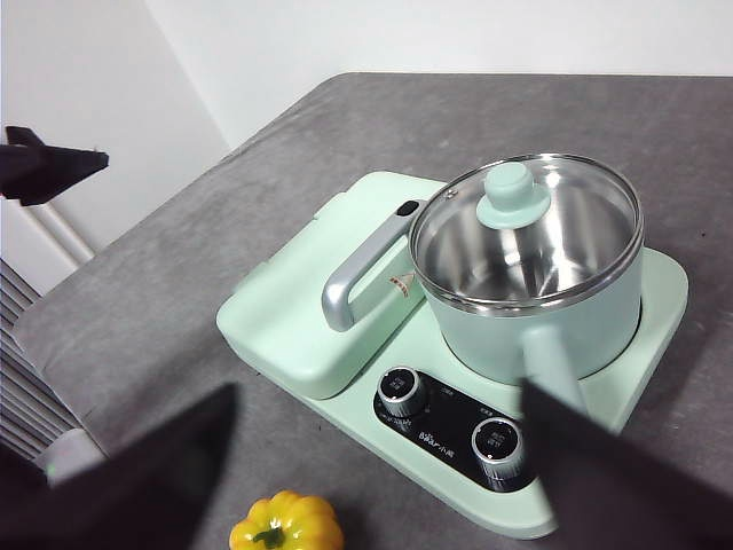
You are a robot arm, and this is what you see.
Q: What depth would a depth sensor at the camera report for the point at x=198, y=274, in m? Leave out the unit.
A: 0.721
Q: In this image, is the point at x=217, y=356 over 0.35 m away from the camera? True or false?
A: True
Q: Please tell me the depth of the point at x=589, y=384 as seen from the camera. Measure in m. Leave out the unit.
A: 0.354
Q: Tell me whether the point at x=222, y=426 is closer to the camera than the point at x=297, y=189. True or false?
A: True
